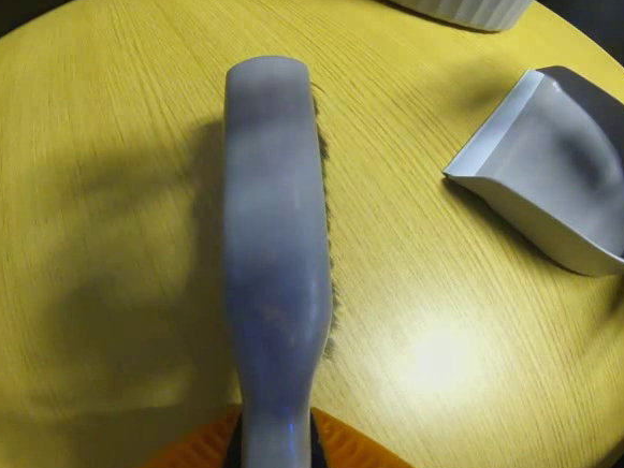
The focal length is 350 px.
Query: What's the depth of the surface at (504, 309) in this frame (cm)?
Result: 15.9
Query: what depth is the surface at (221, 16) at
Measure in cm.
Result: 21.1
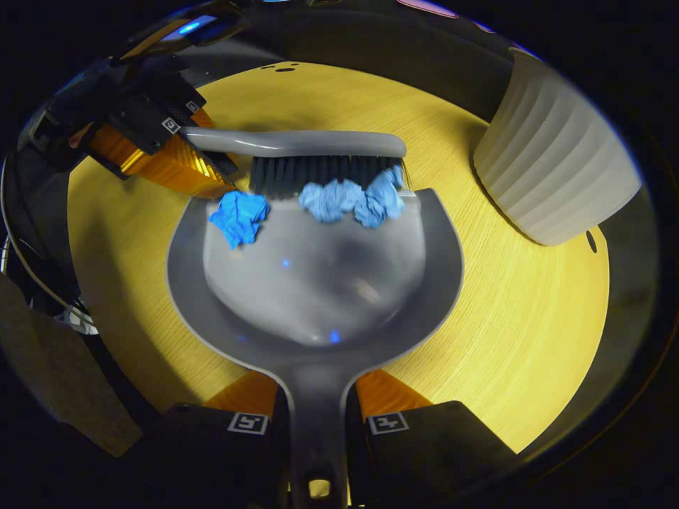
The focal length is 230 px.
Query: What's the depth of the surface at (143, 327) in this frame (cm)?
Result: 14.9
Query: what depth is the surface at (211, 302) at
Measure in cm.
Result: 14.5
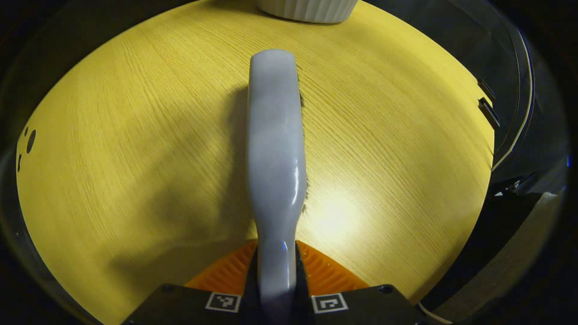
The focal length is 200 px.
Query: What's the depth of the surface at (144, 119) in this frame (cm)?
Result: 15.2
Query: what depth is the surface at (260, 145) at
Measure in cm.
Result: 10.7
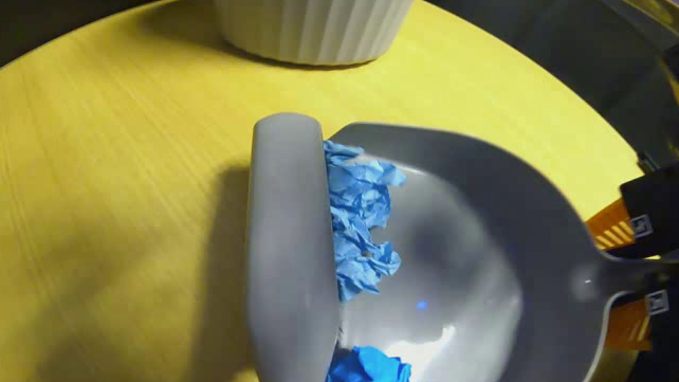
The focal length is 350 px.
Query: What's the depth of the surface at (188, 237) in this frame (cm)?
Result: 18.9
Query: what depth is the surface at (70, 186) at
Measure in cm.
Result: 19.2
